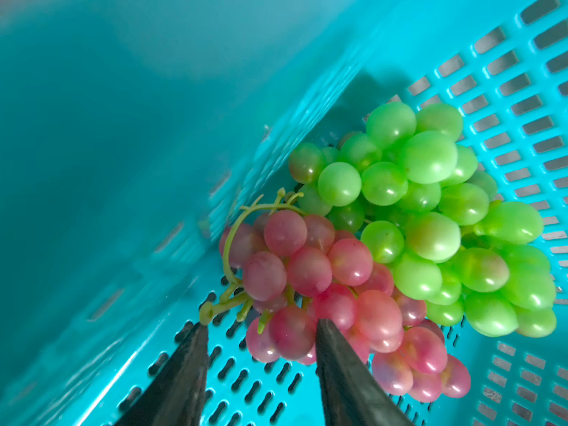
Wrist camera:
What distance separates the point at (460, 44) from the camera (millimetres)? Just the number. 105
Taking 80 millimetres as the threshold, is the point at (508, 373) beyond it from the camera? yes
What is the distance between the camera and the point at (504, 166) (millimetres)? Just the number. 131
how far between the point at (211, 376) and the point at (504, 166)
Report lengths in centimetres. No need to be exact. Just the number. 17
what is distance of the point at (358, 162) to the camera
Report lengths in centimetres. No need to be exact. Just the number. 11
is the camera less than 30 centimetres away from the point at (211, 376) yes
